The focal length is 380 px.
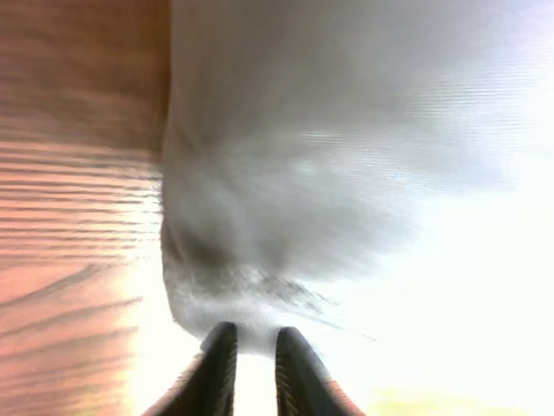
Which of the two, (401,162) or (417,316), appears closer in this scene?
(401,162)

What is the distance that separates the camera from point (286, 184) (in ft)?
0.346

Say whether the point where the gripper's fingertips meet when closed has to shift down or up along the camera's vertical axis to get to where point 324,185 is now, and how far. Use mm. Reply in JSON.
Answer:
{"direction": "up", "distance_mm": 40}

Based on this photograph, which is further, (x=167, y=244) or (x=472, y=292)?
(x=472, y=292)

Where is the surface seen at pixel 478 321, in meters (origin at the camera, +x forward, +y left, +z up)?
(0.162, -0.085, -0.048)

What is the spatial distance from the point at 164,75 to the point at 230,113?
17 mm

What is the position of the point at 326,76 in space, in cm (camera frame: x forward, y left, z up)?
(9.0, -1.2, 3.1)

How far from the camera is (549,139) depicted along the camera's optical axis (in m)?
0.111

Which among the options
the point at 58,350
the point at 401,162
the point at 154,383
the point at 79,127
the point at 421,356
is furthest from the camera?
the point at 421,356

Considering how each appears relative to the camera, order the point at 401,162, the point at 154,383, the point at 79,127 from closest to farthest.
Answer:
the point at 79,127 < the point at 401,162 < the point at 154,383

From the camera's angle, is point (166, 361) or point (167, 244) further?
point (166, 361)

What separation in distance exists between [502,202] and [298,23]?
0.088 meters

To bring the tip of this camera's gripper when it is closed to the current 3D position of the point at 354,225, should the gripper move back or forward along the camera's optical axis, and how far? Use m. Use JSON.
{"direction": "forward", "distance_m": 0.023}

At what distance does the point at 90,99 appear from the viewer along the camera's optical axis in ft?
0.274

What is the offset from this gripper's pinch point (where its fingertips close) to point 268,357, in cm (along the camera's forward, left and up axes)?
(5.7, -0.2, -2.7)

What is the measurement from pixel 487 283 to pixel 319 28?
0.118 metres

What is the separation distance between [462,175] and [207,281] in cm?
8.5

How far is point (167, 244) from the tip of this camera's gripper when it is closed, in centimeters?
3.9

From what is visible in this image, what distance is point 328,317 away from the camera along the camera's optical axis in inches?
5.65

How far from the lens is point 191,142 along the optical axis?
9.4 cm

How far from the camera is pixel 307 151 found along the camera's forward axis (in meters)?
0.101

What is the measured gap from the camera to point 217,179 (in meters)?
0.101

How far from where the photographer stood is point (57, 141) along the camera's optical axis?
0.088 m

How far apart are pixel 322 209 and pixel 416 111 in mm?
37

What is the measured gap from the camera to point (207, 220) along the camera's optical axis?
4.27 inches

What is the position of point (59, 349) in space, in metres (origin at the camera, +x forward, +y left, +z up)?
(0.130, 0.078, -0.051)

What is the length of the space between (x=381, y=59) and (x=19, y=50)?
0.262 ft
